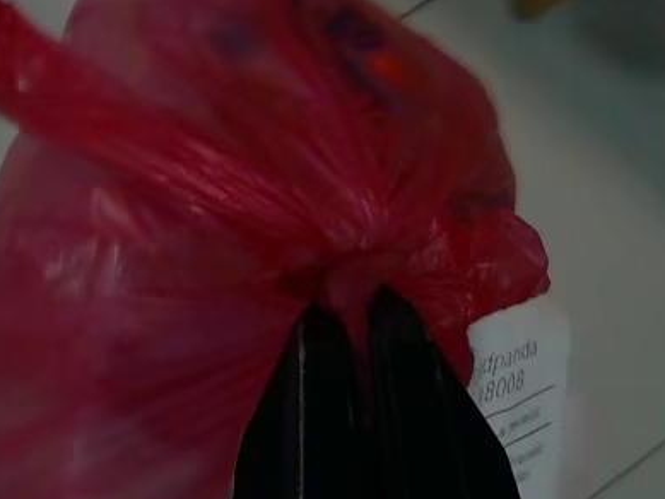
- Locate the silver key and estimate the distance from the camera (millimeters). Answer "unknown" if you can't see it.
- unknown
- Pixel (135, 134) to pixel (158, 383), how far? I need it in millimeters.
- Around 44mm.
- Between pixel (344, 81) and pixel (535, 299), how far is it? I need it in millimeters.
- Around 59mm.
